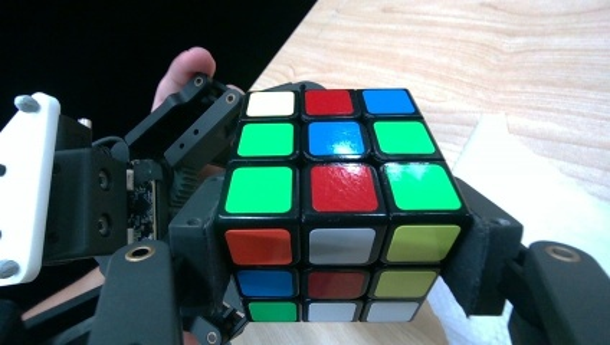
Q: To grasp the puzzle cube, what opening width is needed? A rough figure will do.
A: I'd say 0.06 m.
